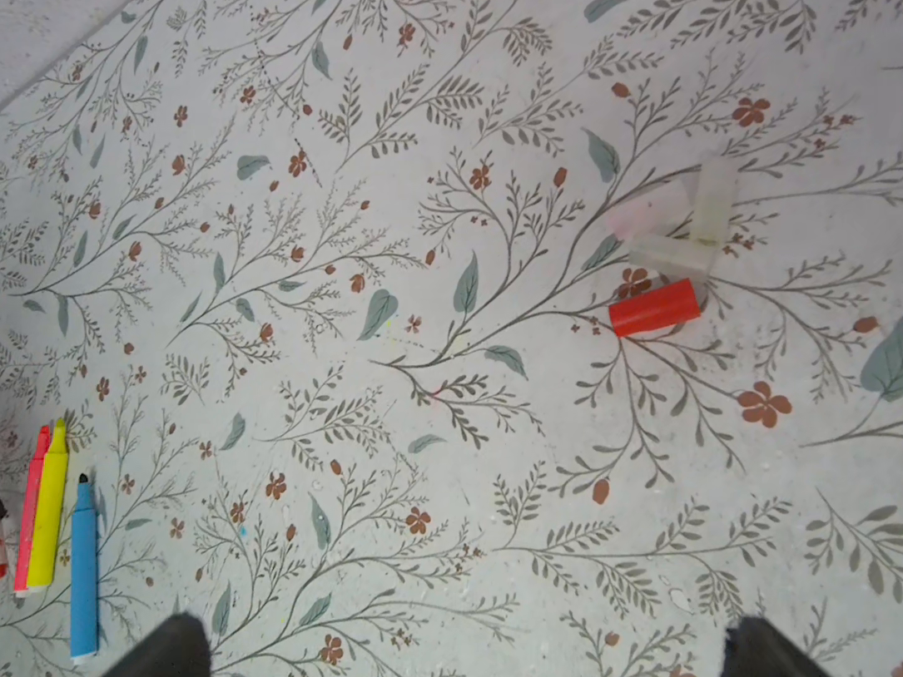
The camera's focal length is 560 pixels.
Q: With col = int(2 * x / width), which index would the red cap at column 660, row 308 get, column 0 or column 1?
A: column 1
Q: Would pushing the red cap at column 660, row 308 toward the gripper mean moving it leftward in the camera's view?
A: yes
